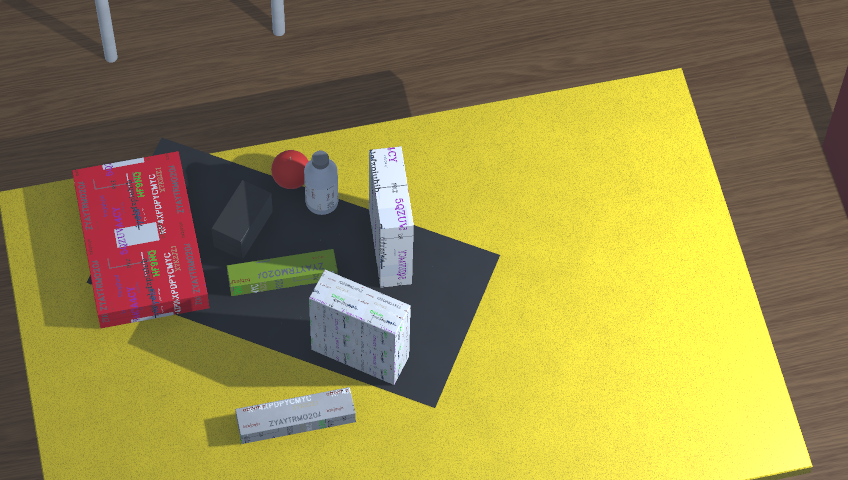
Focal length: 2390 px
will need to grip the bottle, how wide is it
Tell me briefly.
The width across the bottle works out to 0.2 feet.

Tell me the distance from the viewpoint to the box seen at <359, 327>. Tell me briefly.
The estimated depth of the box seen at <359, 327> from the camera is 12.9 feet.

